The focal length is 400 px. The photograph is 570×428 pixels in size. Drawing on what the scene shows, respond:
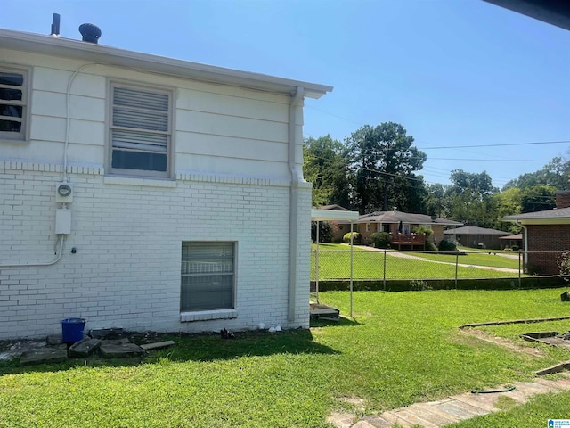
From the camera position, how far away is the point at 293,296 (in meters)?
6.82

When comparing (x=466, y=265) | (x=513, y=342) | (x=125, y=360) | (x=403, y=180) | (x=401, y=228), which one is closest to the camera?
(x=125, y=360)

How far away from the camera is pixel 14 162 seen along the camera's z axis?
208 inches

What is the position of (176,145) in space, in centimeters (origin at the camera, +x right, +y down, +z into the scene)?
(-168, -106, 624)

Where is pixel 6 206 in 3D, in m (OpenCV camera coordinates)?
(-3.64, -0.10, 5.25)

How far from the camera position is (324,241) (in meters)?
35.3

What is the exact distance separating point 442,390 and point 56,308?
492 centimetres

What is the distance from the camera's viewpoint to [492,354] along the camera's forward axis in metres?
5.80

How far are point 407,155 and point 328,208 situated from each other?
2948 cm

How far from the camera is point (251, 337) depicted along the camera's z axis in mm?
6082

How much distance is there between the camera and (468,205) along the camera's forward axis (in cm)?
6397

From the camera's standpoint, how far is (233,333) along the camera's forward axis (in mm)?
6328

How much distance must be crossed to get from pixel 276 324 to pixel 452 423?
3.68m

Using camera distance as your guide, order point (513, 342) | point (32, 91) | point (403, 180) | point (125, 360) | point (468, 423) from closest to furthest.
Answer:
point (468, 423) → point (125, 360) → point (32, 91) → point (513, 342) → point (403, 180)

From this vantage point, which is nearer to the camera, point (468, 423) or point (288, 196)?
point (468, 423)

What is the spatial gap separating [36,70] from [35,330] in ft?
11.4

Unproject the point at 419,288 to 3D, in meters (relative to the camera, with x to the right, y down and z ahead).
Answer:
(4.48, 2.47, 13.34)

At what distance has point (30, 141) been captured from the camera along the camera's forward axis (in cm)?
542

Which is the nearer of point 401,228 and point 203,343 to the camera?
point 203,343

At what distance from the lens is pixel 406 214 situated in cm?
3869

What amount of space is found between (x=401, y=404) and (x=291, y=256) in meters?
3.37

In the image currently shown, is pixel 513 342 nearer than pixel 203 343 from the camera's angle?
No

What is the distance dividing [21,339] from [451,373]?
17.8 feet
